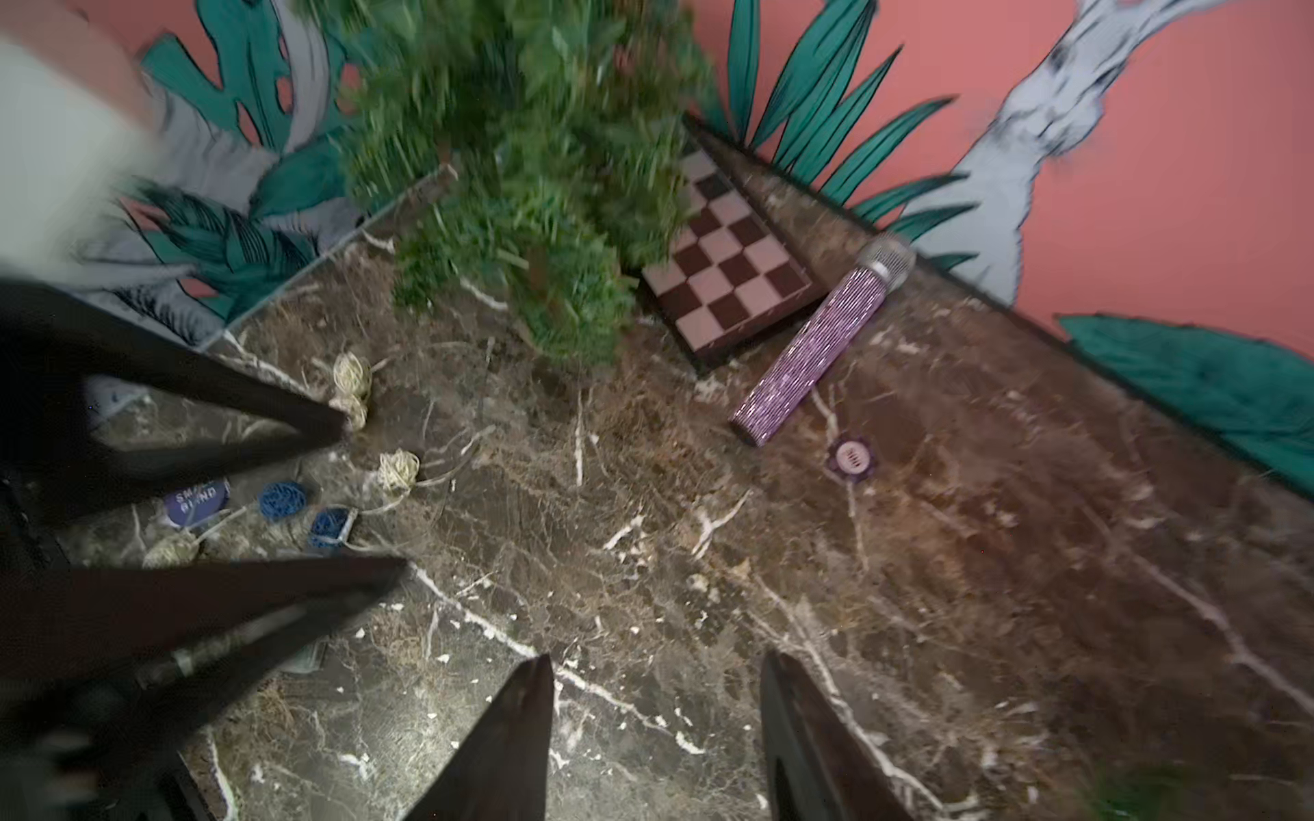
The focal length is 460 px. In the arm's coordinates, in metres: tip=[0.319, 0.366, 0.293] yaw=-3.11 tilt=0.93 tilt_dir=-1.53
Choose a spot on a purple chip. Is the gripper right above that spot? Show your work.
Purple chip: at (850, 460)
Where the gripper would land: (657, 673)
Error right in the picture ≈ 0.165 m
Error up in the picture ≈ 0.153 m
Picture right, in the arm's axes = (cos(yaw), sin(yaw)) = (cos(-3.11), sin(-3.11)) = (-1.000, -0.032)
Picture up, in the arm's axes = (-sin(yaw), cos(yaw)) = (0.032, -1.000)
Move = error right × picture right + error up × picture up = 0.165 × (-1.000, -0.032) + 0.153 × (0.032, -1.000) = (-0.160, -0.158) m
New position = tip + move = (0.319, 0.366) + (-0.160, -0.158) = (0.159, 0.208) m
Distance to move = √((-0.160)² + (-0.158)²) = 0.225 m
Lined up (within 0.02 m)? 0.225 ≥ 0.02, so no
